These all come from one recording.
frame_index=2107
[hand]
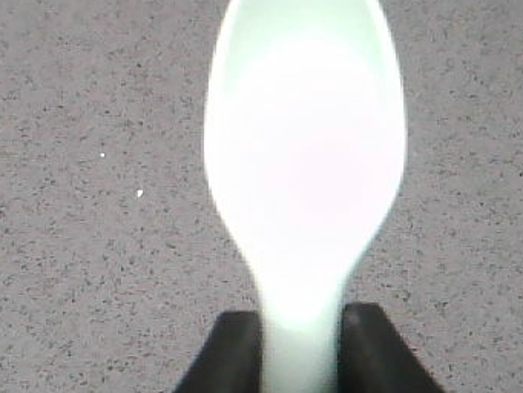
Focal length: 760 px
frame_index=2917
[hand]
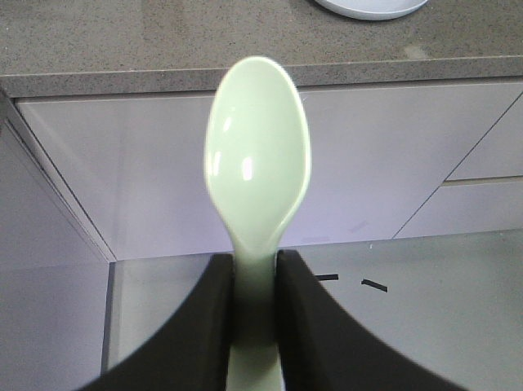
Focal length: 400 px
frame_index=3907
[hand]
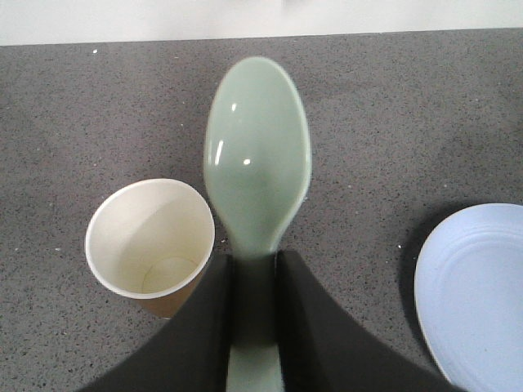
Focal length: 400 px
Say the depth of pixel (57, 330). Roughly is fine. roughly 36 cm
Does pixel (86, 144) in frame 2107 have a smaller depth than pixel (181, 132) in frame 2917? yes
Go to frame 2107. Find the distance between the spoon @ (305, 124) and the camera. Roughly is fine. roughly 13 cm
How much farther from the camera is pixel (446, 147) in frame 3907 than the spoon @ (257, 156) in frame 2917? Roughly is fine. 36 cm
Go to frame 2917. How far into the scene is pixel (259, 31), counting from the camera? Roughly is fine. roughly 59 cm
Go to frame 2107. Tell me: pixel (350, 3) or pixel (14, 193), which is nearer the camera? pixel (350, 3)
